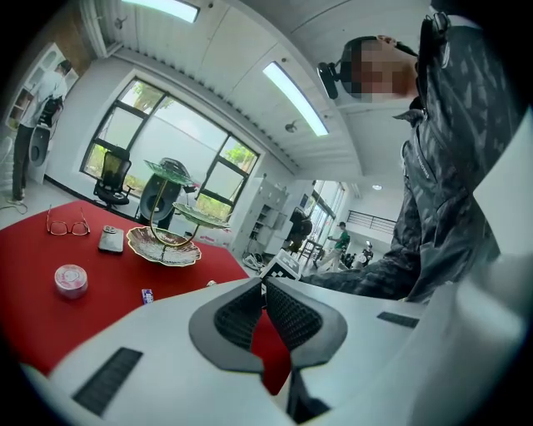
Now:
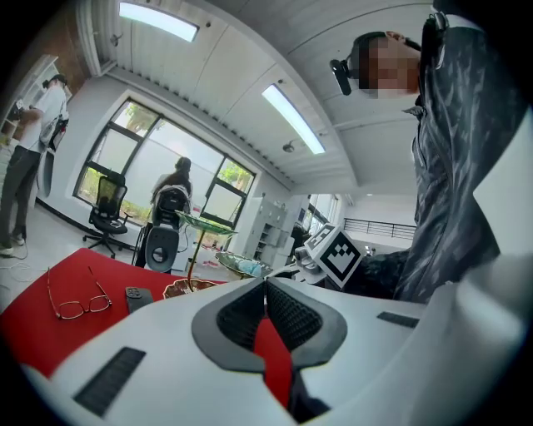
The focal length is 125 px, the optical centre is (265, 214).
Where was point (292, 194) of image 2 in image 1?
[296, 178]
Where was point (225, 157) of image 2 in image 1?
[229, 135]
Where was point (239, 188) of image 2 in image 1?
[243, 169]
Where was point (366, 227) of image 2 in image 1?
[369, 222]
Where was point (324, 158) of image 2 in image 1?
[328, 142]
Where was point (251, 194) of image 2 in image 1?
[252, 174]
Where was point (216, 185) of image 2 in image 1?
[218, 163]
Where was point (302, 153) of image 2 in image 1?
[306, 135]
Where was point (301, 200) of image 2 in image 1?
[304, 186]
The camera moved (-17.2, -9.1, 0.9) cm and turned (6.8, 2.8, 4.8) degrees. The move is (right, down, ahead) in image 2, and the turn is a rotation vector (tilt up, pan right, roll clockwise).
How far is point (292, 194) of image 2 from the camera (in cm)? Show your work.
Match in image 1: (296, 178)
Lens distortion: small
With the camera's turn undone = (296, 178) rotated by (-6.8, -2.8, -4.8) degrees = (286, 192)
Disparity in x = 286 - 292 = -6 px, too small to triangulate
Depth by eye ≈ 387.2 cm
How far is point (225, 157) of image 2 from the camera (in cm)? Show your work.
Match in image 1: (229, 135)
Lens distortion: too large to triangulate
Depth by eye ≈ 280.8 cm
